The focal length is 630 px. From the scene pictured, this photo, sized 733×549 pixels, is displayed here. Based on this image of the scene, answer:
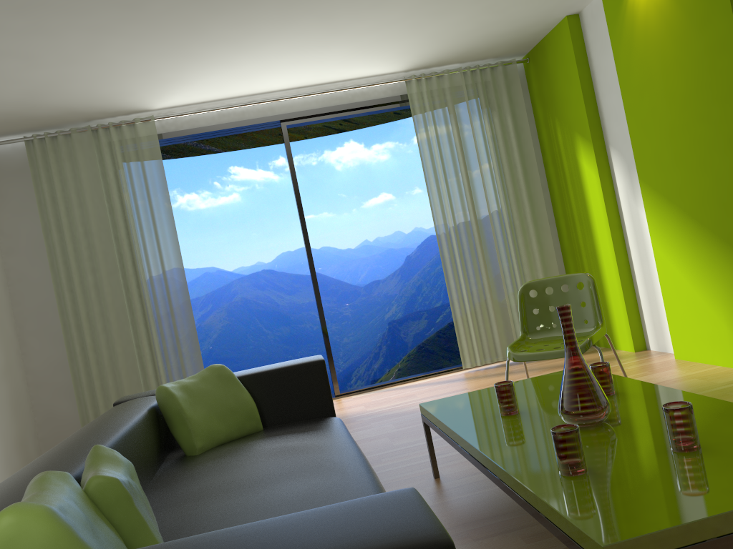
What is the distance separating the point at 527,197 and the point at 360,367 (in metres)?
6.74

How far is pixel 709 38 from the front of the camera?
11.4ft

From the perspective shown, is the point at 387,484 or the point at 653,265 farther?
the point at 653,265

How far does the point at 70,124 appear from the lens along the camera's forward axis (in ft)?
16.6

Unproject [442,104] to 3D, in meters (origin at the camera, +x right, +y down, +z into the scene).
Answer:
(0.66, -1.48, 5.50)

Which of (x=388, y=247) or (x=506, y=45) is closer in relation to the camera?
(x=506, y=45)

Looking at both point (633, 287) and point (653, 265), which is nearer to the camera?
point (653, 265)

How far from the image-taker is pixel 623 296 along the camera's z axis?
486 cm

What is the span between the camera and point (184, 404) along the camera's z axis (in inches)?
106

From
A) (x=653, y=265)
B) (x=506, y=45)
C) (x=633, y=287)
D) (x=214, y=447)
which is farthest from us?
(x=506, y=45)

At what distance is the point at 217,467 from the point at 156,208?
324cm

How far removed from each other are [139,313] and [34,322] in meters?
0.85

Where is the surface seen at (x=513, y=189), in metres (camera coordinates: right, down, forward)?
(1.29, -0.75, 5.55)

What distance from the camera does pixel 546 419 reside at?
225 centimetres

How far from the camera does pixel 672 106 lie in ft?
12.7

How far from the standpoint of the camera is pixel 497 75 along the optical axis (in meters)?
5.59

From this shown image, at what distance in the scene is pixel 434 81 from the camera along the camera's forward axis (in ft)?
18.0

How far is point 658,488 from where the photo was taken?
148cm

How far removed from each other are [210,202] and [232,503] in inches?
388

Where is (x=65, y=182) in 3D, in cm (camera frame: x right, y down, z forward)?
(-240, -73, 507)

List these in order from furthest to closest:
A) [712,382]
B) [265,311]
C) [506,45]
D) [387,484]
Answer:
[265,311]
[506,45]
[712,382]
[387,484]

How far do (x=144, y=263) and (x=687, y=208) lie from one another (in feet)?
13.1

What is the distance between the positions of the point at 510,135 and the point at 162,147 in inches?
291
